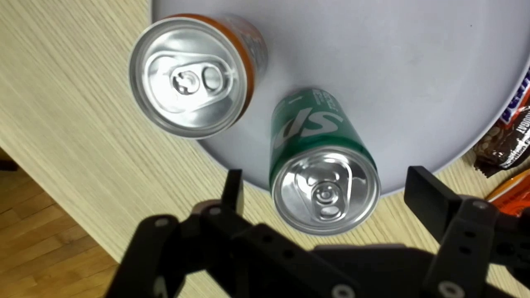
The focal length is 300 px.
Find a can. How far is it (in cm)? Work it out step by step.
Position in the image: (324, 178)
Opposite edges: (270, 187), (361, 141)
Apparent span = sqrt((361 - 270)^2 + (187 - 141)^2) = 102 px
True span ≈ 5.0 cm
Distance = focal length * true span / apparent span = 300 * 5.0 / 102 = 14.7 cm
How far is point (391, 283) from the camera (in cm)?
7.9
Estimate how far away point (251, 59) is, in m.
0.14
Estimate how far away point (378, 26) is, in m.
0.22
